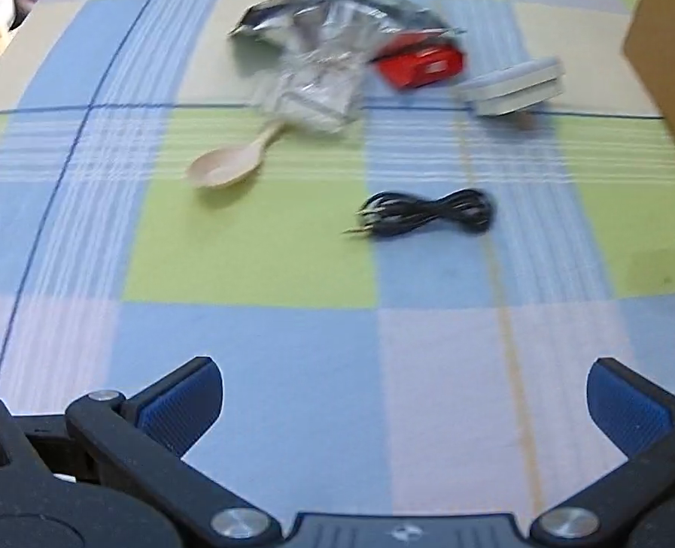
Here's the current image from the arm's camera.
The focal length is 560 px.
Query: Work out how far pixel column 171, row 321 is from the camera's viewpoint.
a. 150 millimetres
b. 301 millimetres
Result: b. 301 millimetres
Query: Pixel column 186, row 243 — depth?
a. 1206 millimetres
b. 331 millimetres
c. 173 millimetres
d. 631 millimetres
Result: b. 331 millimetres
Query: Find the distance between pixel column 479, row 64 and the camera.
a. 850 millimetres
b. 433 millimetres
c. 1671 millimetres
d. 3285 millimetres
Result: b. 433 millimetres
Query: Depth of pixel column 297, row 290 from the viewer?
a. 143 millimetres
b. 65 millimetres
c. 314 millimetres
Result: c. 314 millimetres
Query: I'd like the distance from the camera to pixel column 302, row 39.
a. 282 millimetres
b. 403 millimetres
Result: b. 403 millimetres
